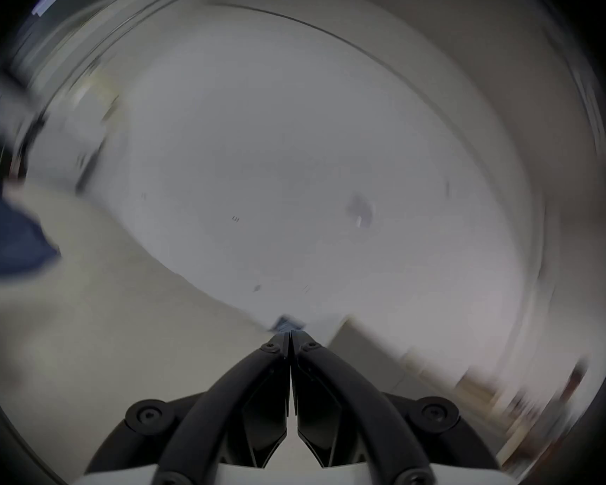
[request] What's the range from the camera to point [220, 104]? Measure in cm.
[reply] approx. 108.0 cm
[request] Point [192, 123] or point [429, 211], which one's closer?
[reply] point [192, 123]
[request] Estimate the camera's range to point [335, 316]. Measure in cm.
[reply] approx. 126.6 cm
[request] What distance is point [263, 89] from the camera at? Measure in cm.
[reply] approx. 109.9 cm
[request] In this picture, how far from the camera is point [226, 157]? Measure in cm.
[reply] approx. 111.7 cm
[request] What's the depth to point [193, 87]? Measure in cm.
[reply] approx. 103.5 cm
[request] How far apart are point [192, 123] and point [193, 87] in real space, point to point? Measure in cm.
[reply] approx. 36.2 cm
